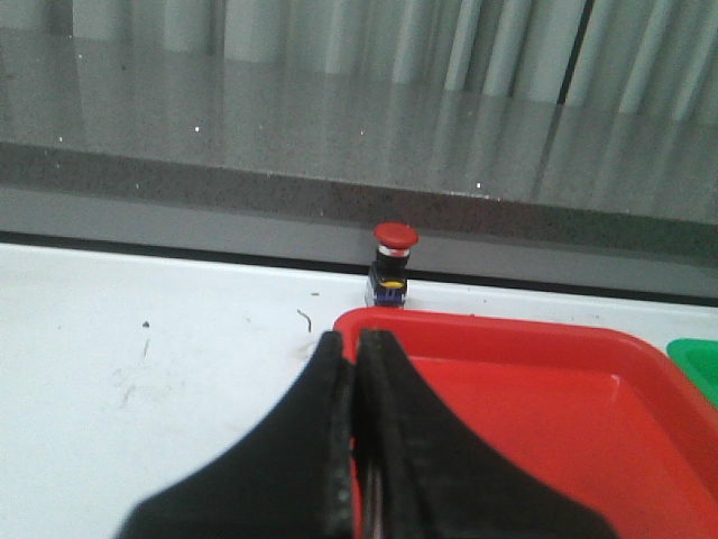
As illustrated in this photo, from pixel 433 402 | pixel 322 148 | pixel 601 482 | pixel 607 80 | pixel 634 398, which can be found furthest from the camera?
pixel 607 80

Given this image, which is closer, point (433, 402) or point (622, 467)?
point (433, 402)

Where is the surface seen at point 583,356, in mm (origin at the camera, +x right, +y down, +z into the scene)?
(180, 90, 446)

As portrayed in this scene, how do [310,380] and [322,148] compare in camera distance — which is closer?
[310,380]

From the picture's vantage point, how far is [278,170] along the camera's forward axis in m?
0.51

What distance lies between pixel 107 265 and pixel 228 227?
0.11m

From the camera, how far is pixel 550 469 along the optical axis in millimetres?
351

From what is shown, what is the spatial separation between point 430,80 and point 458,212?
0.69 m

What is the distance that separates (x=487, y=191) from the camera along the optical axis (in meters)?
0.54

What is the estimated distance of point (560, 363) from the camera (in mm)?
446

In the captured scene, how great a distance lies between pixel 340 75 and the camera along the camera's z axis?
1.10m

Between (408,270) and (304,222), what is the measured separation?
121mm

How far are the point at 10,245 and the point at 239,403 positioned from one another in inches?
12.01

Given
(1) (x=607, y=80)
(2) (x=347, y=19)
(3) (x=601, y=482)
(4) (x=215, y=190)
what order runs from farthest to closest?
(1) (x=607, y=80) > (2) (x=347, y=19) > (4) (x=215, y=190) > (3) (x=601, y=482)

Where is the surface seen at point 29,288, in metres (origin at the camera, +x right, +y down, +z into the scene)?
(-0.272, 0.036, 0.457)

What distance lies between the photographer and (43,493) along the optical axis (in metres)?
0.29

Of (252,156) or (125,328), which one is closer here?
(125,328)

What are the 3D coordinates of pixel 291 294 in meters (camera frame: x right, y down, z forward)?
(-0.063, 0.046, 0.502)

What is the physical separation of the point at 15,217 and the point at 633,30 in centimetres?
110.7

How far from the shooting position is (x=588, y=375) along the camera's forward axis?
0.45 metres

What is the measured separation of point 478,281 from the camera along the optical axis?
1.897 ft

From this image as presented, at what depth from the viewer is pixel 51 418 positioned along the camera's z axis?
335mm

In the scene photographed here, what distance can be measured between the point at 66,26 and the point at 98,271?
0.80m
